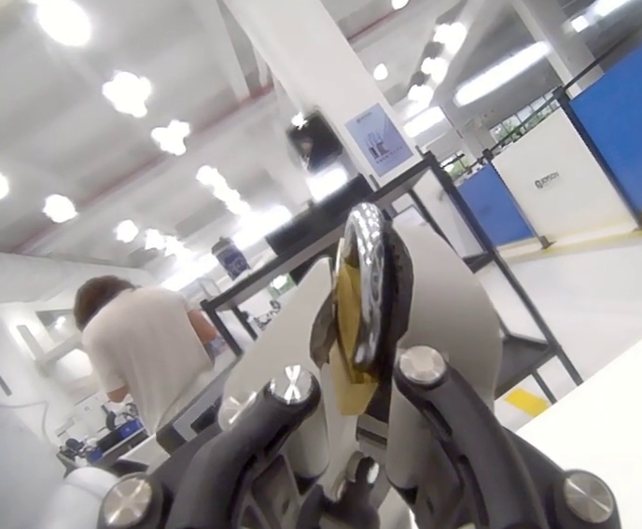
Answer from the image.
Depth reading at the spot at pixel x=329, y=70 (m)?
3.57 metres
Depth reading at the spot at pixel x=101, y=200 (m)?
5.94 metres
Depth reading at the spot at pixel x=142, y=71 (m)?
4.41 metres
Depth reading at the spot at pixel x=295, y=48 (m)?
3.56 metres
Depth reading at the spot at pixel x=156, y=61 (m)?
4.38 metres
